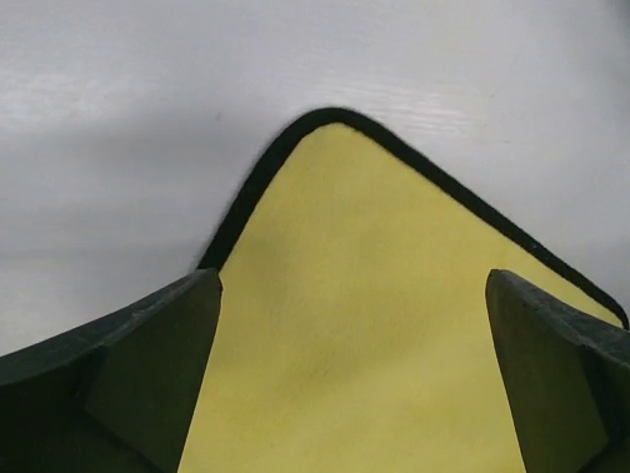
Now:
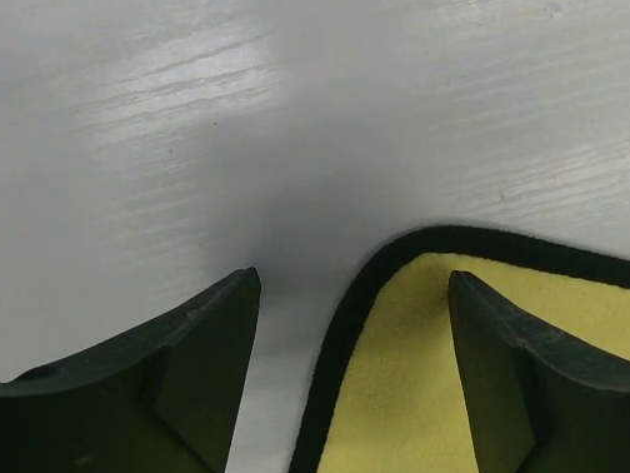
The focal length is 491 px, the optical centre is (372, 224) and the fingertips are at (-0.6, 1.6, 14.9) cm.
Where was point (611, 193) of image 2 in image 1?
[443, 128]
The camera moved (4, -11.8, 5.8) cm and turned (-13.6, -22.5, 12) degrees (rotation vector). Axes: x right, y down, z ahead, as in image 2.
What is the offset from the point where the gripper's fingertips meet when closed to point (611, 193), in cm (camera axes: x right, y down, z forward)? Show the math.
Match in image 1: (443, 128)
Lens distortion: small
Without the rotation = (443, 128) rotated by (13.6, 22.5, -12) degrees = (638, -67)
Shift in y = -67 - 193 = -260 px
Pixels from centre = -67 - 224 = -291 px
Depth = (focal length * move down - pixels from centre * move ahead) / shift = (491 * (-11.8) - (-291) * 5.8) / (-260) = (-5793.8 - (-1687.8)) / (-260) = -4106 / (-260) = 15.8 cm
Right of the camera = (x - centre x) * depth / focal length = (611 - 372) * 15.8 / 491 = 7.7 cm
Down from the camera = (y - centre y) * depth / focal length = (193 - 224) * 15.8 / 491 = -1.0 cm
From the fingertips = (right, down, depth) - fingertips = (7.7, -1.0, 15.8) - (-0.6, 1.6, 14.9) = (8.3, -2.6, 0.9) cm
Between the fingers? no
